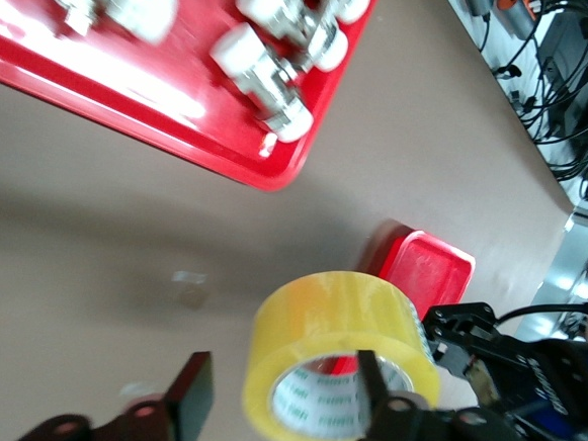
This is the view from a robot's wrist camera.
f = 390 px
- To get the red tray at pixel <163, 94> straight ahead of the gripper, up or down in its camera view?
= up
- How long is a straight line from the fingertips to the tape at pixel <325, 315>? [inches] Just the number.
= 2.5
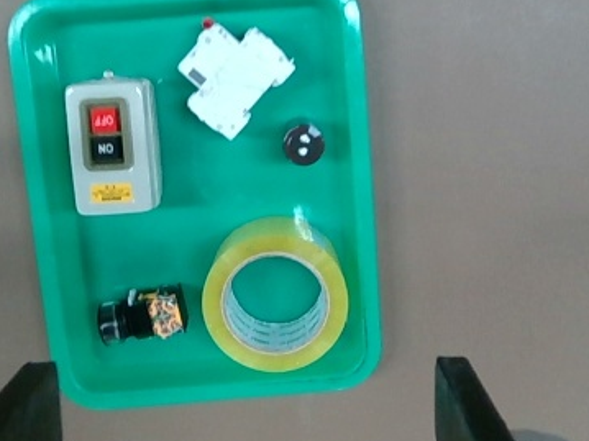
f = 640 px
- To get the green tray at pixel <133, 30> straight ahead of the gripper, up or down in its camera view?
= up
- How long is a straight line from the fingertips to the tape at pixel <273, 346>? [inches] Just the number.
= 13.6
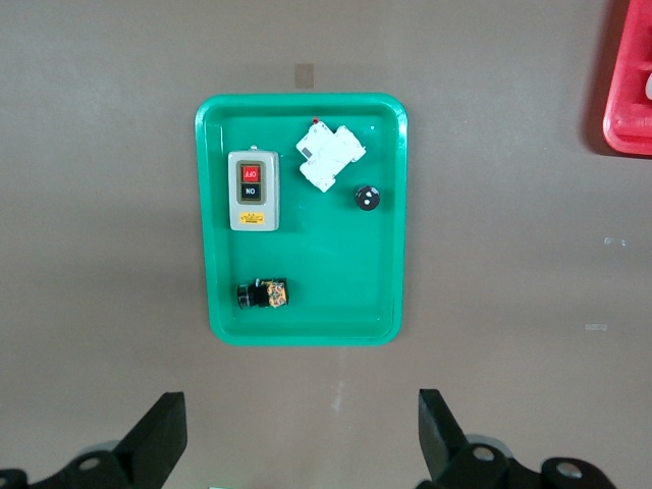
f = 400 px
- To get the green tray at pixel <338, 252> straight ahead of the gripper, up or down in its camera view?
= up
